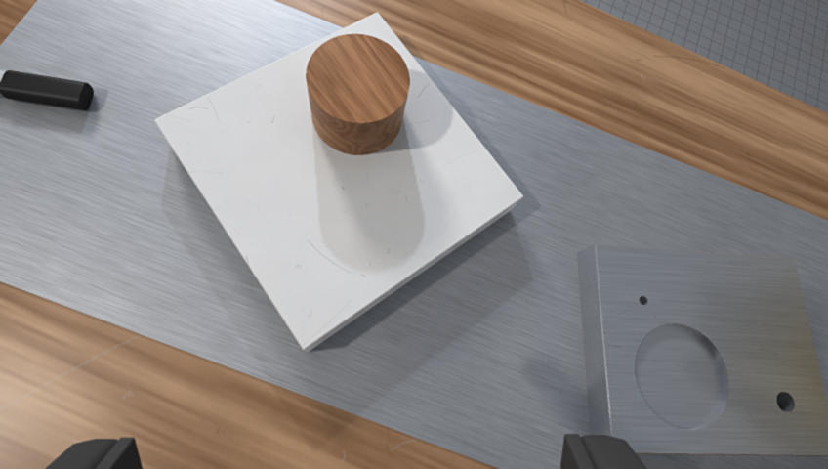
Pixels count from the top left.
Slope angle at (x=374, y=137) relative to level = 90°
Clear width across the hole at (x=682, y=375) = 5 centimetres
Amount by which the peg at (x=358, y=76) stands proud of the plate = 3 centimetres
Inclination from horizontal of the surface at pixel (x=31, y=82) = 0°
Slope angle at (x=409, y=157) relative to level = 0°
